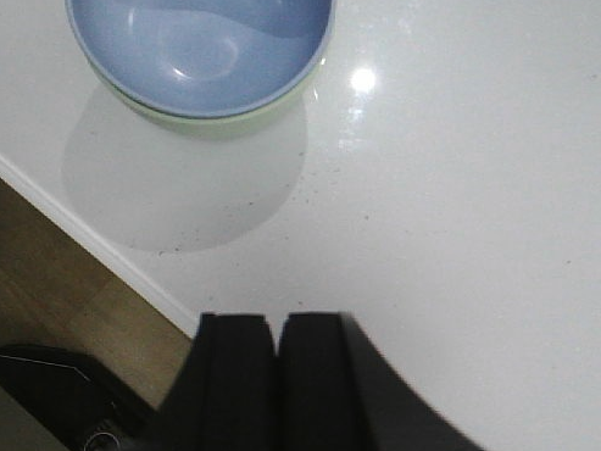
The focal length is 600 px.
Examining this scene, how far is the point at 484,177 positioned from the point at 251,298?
151mm

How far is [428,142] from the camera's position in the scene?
358 millimetres

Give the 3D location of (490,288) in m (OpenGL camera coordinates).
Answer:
(0.102, -0.033, -0.332)

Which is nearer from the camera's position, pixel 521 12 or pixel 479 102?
pixel 479 102

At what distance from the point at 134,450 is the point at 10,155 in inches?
12.07

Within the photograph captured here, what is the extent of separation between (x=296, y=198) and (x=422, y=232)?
72mm

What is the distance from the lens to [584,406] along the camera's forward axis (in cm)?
31.6

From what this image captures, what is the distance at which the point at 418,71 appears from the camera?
373mm

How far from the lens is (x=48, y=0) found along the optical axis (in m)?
0.373

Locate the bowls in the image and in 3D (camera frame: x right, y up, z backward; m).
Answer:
(199,18), at (-0.060, 0.123, -0.349)

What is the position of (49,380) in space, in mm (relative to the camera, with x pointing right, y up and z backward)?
(-403, -249, -960)

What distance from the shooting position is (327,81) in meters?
0.368

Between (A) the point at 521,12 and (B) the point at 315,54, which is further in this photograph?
(A) the point at 521,12

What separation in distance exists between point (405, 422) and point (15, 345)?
1.099 meters

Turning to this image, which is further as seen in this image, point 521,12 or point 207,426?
point 521,12

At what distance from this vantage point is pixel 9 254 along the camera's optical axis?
112.0 centimetres

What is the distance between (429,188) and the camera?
0.348m

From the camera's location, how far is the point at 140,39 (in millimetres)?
335
